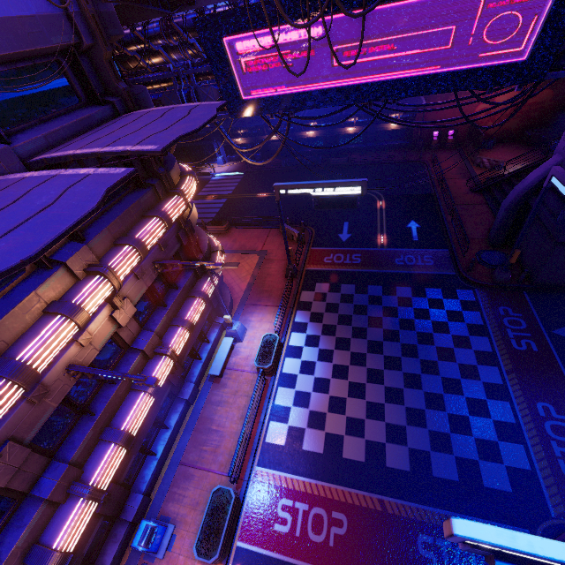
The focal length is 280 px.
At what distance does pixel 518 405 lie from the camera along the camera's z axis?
1300 centimetres

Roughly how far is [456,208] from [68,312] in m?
25.3

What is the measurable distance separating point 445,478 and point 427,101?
35.4 m

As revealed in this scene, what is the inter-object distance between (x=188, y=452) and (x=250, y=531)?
4.37m

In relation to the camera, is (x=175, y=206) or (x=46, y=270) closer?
(x=46, y=270)

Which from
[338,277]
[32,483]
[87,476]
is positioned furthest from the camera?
[338,277]

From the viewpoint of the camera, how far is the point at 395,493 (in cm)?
1142

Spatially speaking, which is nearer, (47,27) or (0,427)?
(0,427)

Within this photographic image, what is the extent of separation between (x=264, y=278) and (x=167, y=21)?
15167mm

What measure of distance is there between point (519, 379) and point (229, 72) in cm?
2034

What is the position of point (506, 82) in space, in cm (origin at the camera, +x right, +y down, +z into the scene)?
(947, -846, 1195)

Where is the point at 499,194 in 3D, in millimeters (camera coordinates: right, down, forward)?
(18389, -7453, 23969)

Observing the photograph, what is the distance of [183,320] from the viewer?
13281 millimetres

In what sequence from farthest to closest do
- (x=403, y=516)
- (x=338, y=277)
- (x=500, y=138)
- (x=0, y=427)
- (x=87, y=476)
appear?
(x=500, y=138) → (x=338, y=277) → (x=403, y=516) → (x=87, y=476) → (x=0, y=427)

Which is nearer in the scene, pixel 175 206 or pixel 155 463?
pixel 175 206

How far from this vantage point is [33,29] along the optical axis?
7438 millimetres

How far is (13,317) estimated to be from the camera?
7289 millimetres

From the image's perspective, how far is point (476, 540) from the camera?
196 inches

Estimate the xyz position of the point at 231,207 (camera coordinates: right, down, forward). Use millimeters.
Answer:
(-5641, -8289, 31391)

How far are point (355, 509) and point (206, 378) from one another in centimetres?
958

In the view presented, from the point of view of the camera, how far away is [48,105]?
8516 mm

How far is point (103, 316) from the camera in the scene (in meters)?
9.84

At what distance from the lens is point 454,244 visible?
69.4 ft
